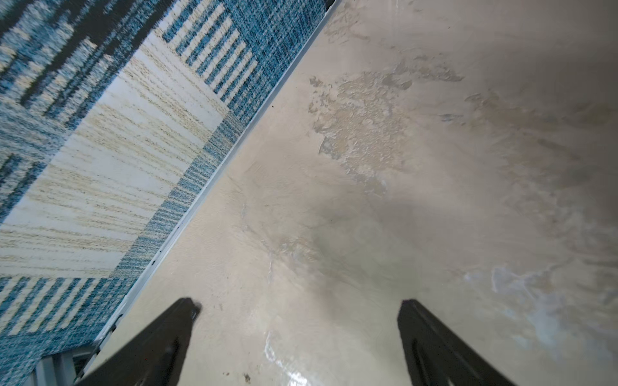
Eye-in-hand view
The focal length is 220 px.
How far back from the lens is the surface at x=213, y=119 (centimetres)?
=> The depth is 29.0cm.
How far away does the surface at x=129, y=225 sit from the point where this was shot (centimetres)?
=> About 26.9cm.
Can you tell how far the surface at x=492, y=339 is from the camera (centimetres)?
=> I'd say 12.3cm.
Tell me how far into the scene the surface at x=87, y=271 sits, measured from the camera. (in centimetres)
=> It's 25.7cm away.
